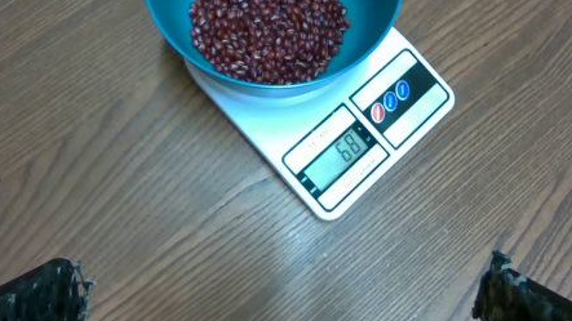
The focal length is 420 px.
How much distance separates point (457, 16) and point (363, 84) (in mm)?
125

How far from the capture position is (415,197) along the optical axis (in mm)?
337

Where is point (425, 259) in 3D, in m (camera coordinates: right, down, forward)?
(0.108, 0.076, 0.328)

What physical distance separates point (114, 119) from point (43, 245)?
0.358 feet

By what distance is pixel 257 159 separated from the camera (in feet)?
1.109

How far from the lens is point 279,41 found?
30.1 centimetres

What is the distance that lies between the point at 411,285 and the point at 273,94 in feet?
0.589

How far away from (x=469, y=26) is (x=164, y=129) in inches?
11.13

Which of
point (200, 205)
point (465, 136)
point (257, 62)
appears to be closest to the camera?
point (257, 62)

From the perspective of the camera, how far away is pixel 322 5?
0.312 m

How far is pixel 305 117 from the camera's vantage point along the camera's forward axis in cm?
32.3

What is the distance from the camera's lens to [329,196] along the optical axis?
0.318 meters

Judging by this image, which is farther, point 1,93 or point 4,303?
point 1,93

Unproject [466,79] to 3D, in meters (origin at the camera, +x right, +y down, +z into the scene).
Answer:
(0.157, -0.071, 0.360)

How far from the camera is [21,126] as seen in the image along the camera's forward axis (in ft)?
1.098

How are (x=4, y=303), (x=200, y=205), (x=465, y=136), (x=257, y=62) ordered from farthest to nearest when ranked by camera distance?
(x=465, y=136) > (x=200, y=205) > (x=257, y=62) > (x=4, y=303)

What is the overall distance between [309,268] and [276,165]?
0.082 meters

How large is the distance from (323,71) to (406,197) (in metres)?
0.121

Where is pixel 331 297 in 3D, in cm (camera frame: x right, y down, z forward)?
(3.4, 10.2, 31.9)

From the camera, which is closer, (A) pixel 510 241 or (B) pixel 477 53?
(A) pixel 510 241

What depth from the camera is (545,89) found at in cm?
36.2

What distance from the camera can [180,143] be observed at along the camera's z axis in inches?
13.30

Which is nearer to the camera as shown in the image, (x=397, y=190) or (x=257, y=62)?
(x=257, y=62)
